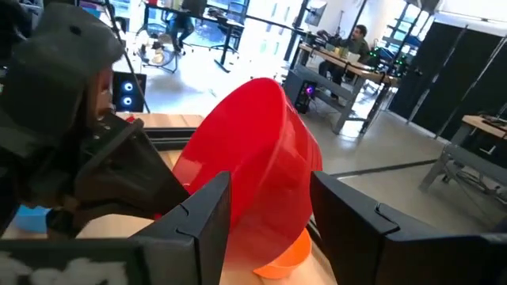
Q1. Looking down the gripper's axis, how far ahead of the tips is the red bowl seen at (252, 141)? Use centimetres. Round it. Just the number.
A1. 11

Q2. how far ahead along the gripper direction is the orange bowl seen at (277, 270)
Use centimetres. Round it. Just the number.
A2. 18

Q3. How much lateral travel brings the tool tip in line with the small round blue plastic bowl seen at (30, 217)? Use centimetres. Round it. Just the number. Use signs: + is right.
A3. -30

Q4. Does the hand have to go higher or lower in its camera image to point at the small round blue plastic bowl seen at (30, 217)?
A4. down

